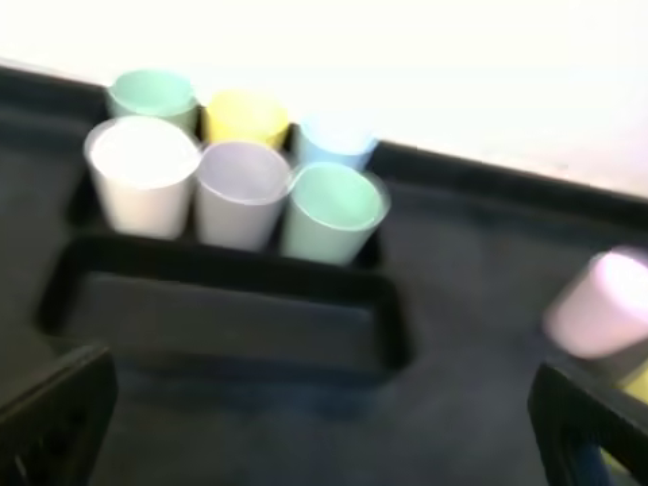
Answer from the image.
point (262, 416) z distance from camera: 0.30 m
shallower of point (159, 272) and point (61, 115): point (159, 272)
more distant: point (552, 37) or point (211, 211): point (552, 37)
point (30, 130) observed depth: 0.42 m
